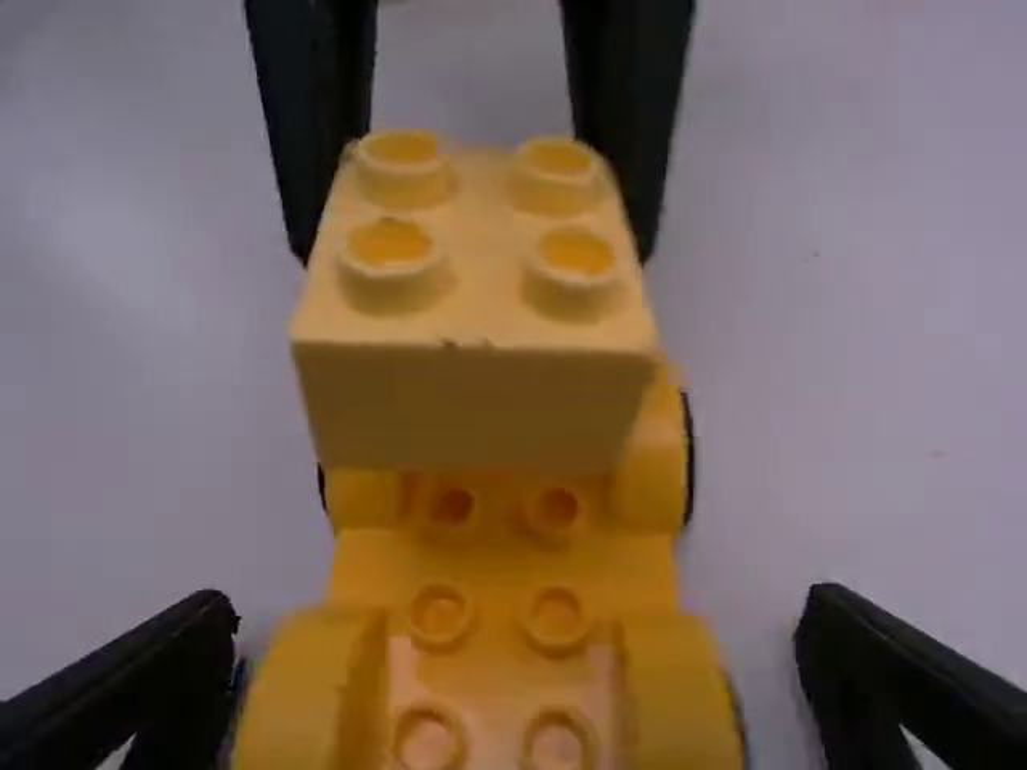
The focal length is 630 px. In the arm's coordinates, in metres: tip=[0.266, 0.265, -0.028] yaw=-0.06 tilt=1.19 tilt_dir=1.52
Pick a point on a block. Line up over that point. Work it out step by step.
Block: at (472, 393)
Spot straight below the gripper: (520, 623)
Error right in the picture: about -0.004 m
Error up in the picture: about 0.001 m
Picture right, in the arm's axes = (cos(yaw), sin(yaw)) = (cos(-0.06), sin(-0.06)) = (0.998, -0.060)
Picture up, in the arm's axes = (-sin(yaw), cos(yaw)) = (0.060, 0.998)
Move = error right * picture right + error up * picture up = -0.004 * (0.998, -0.060) + 0.001 * (0.060, 0.998) = (-0.004, 0.001) m
Goal = tip + move = (0.266, 0.265) + (-0.004, 0.001) = (0.262, 0.266) m
Length of the move = sqrt((-0.004)^2 + 0.001^2) = 0.004 m
Lined up before moving (within 0.02 m)? 0.004 < 0.02, so yes
